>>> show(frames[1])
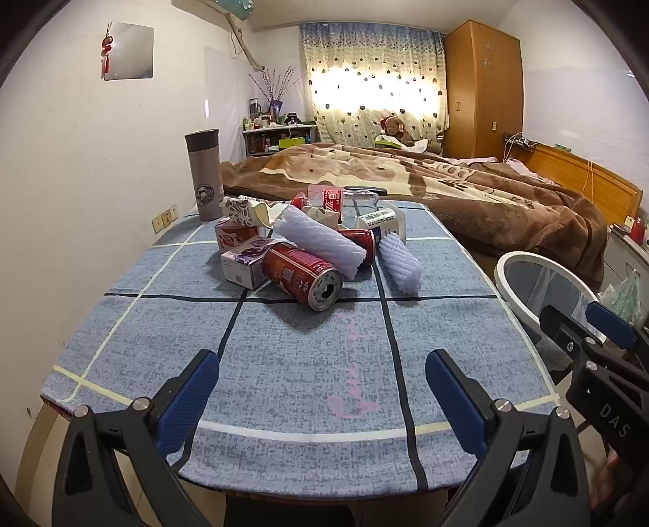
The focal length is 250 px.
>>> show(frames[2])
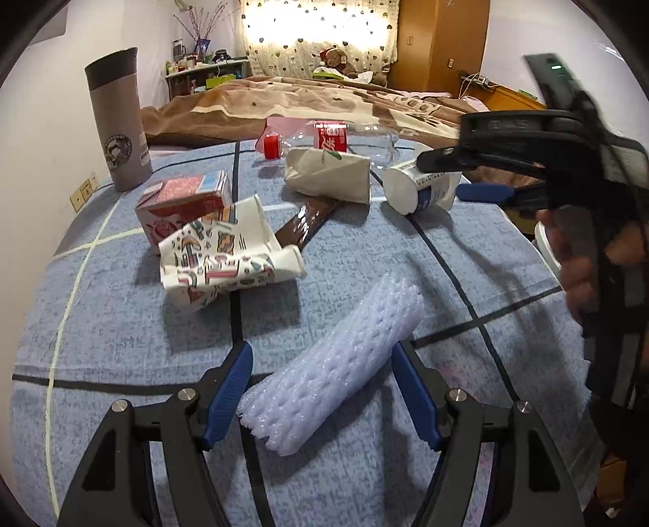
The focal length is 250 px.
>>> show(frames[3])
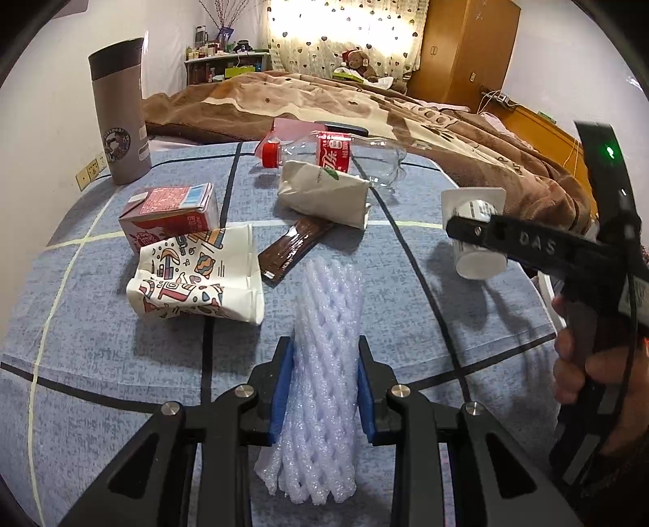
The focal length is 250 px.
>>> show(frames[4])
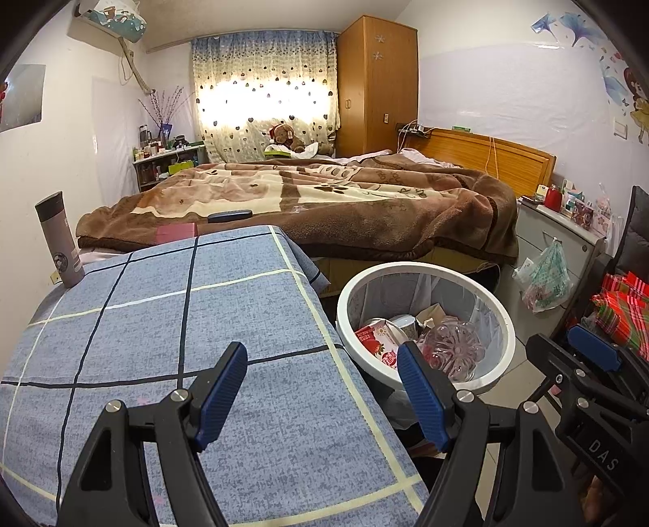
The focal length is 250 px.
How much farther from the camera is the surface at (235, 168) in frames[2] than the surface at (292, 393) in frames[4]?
69 mm
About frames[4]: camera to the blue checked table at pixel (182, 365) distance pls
around 219 mm
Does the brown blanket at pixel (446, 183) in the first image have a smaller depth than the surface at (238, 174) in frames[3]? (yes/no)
no
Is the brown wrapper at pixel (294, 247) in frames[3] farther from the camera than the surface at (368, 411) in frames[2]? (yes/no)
yes
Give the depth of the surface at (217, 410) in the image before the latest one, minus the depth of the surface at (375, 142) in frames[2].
-206 mm
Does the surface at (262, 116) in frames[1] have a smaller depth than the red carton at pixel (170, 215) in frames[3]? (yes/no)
no
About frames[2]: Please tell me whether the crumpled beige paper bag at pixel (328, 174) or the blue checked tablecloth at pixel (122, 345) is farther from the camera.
the crumpled beige paper bag
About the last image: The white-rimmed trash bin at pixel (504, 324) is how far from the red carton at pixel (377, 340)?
around 177 mm
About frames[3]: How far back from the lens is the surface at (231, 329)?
around 145 mm
